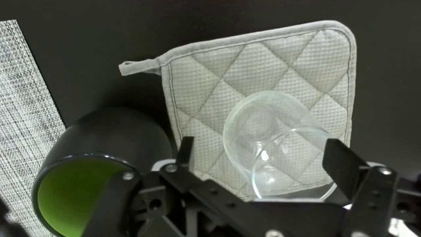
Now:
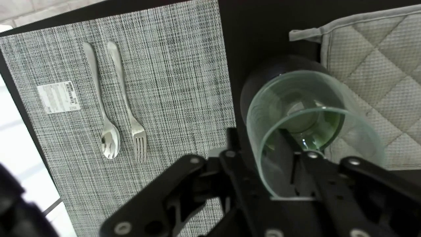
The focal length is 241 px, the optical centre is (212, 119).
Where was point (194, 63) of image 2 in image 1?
[7, 105]
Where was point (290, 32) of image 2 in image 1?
[121, 65]
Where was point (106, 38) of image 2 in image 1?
out of view
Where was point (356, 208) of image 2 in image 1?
on the gripper
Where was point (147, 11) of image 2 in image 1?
out of view
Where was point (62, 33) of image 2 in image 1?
out of view
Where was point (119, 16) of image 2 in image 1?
out of view
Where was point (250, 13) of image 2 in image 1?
[65, 43]
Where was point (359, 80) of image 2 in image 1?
[211, 115]
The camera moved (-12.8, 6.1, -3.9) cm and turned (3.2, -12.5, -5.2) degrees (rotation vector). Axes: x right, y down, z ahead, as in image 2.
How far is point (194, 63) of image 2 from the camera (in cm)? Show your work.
In image 1: (7, 105)
Lens distortion: small
With the camera's turn undone = (7, 105) rotated by (-3.2, 12.5, 5.2) degrees = (86, 106)
Parallax in x = 86 - 194 = -108 px
Pixels from centre = 86 - 212 = -126 px
Depth = (focal length · move right - pixels from centre · move ahead) / parallax = (241 · (-12.8) - (-126) · (-3.9)) / (-108) = (-3084.8 - 491.4) / (-108) = -3576.2 / (-108) = 33.1 cm
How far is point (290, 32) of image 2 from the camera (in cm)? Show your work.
In image 1: (121, 65)
Lens distortion: small
With the camera's turn undone = (121, 65) rotated by (-3.2, 12.5, 5.2) degrees = (182, 76)
Parallax in x = 182 - 290 = -108 px
Pixels from centre = 182 - 212 = -30 px
Depth = (focal length · move right - pixels from centre · move ahead) / parallax = (241 · (-12.8) - (-30) · (-3.9)) / (-108) = (-3084.8 - 117) / (-108) = -3201.8 / (-108) = 29.6 cm
